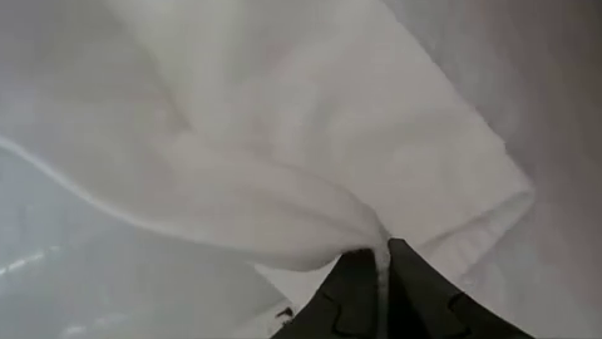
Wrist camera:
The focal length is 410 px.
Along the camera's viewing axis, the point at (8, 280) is 22.8 centimetres out.
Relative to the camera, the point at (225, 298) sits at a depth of 21.0 centimetres.
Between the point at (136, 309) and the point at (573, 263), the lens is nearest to the point at (573, 263).
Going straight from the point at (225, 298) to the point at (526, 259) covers 15.2 centimetres.
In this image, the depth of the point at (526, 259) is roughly 18.4 centimetres.
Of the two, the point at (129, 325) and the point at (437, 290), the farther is the point at (129, 325).
